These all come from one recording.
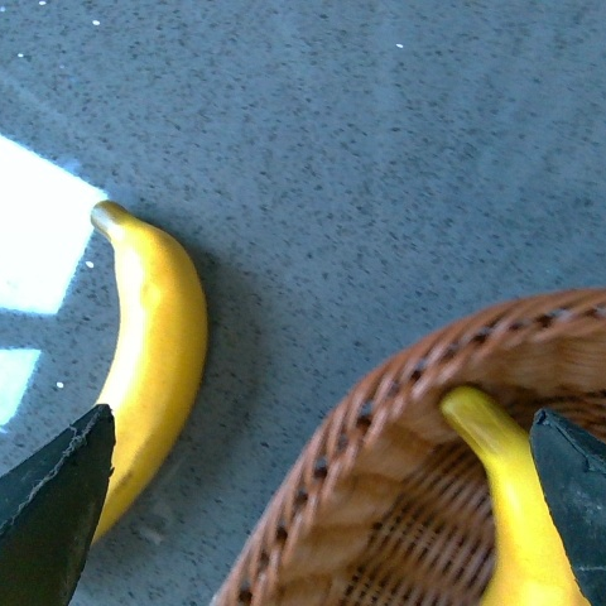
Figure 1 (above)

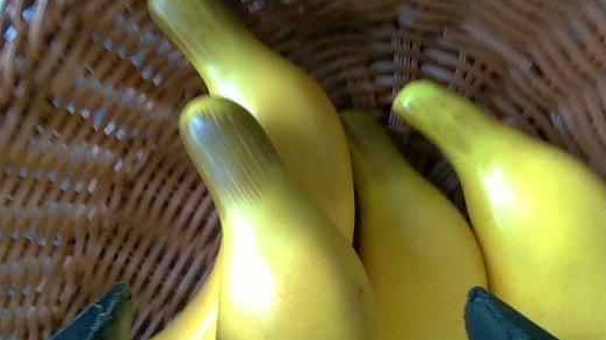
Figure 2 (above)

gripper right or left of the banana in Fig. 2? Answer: left
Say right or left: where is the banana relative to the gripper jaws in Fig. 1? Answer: left
